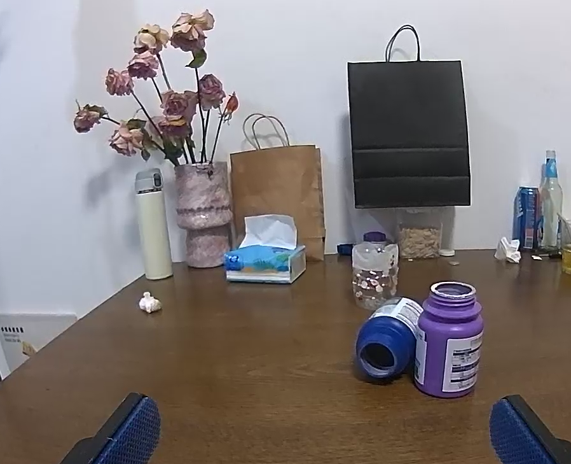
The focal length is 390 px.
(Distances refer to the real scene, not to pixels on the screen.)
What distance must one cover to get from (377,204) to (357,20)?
1.509 ft

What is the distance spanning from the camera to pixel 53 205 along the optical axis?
0.993m

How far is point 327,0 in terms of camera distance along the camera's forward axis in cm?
83.6

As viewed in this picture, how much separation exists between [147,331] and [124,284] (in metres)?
0.548

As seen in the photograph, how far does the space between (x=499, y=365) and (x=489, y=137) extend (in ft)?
2.254

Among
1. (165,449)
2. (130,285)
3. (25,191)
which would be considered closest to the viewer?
(165,449)

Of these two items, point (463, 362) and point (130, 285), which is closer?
point (463, 362)

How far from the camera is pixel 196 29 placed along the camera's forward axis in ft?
1.991

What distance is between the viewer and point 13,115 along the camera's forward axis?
95.8 centimetres

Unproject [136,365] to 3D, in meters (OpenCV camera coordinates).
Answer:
(-0.179, 0.150, 0.420)

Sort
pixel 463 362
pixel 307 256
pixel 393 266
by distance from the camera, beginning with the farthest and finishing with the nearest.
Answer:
pixel 307 256 > pixel 393 266 > pixel 463 362

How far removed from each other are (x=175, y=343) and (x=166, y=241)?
1.208 ft

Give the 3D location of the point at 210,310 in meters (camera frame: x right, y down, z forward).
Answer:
(-0.118, 0.118, 0.590)

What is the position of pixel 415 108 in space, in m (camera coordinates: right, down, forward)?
(0.260, -0.261, 0.751)

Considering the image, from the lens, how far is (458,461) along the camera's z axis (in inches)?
8.88

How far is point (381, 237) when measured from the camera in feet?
2.925

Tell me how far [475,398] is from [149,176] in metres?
0.698

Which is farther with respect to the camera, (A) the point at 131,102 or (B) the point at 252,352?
(A) the point at 131,102

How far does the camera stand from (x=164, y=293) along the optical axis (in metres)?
0.701

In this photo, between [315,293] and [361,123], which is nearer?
[315,293]

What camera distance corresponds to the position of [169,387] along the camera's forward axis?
0.367 meters

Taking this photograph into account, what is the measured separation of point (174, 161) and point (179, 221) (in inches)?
5.27

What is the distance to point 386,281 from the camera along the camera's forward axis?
0.530 metres
